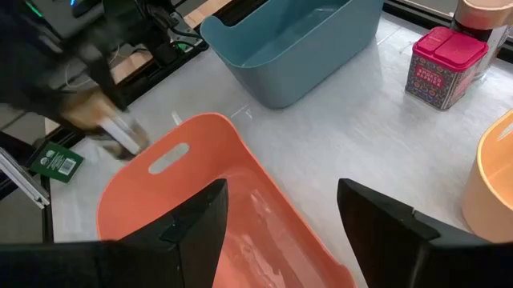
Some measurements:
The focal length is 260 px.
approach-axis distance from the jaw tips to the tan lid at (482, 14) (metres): 0.213
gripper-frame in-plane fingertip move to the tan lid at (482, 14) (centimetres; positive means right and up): (+22.5, +9.0)
